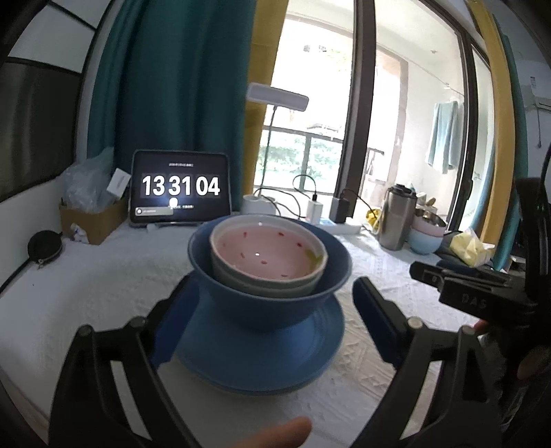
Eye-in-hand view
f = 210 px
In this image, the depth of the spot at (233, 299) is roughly 14.6 cm.
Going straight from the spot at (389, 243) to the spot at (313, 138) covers 181.9 cm.
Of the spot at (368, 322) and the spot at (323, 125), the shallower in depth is the spot at (368, 322).
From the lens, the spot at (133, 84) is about 36.4 cm away.
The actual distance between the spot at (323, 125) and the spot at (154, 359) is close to 233.6 cm.
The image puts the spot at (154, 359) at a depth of 6.1 cm.
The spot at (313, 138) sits 205.9 cm from the camera.
